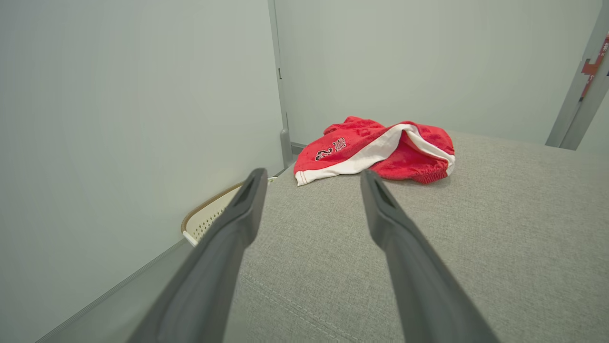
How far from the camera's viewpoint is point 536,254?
0.747 feet

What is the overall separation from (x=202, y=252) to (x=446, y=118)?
88.2 cm

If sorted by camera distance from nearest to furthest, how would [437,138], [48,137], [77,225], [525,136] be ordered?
[437,138]
[48,137]
[77,225]
[525,136]

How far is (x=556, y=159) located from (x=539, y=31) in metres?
0.43

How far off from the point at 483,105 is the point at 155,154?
92.4 cm

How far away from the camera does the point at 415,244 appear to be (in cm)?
7.0

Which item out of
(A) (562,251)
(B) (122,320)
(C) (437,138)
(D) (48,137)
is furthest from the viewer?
(B) (122,320)

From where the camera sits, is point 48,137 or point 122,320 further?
point 122,320

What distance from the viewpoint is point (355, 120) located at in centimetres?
52.7

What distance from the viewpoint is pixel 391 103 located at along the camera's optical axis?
841mm

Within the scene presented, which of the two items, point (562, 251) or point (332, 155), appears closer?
point (562, 251)

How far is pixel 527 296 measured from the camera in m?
0.20

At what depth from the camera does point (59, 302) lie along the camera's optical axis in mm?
447

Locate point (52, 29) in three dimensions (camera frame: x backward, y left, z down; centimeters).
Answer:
(-34.6, 40.9, -21.9)

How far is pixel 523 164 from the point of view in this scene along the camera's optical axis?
35.7cm

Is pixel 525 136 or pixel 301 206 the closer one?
pixel 301 206

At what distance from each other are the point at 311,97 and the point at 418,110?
1.413 feet

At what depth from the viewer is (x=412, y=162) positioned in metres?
0.34

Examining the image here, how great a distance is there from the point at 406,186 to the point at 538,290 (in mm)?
173

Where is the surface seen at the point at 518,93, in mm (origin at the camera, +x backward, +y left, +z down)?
(-637, -610, -203)

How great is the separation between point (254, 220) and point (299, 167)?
0.32 metres

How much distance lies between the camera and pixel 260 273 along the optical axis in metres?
0.26

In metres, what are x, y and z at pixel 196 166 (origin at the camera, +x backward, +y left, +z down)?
(-0.628, 0.295, 0.007)
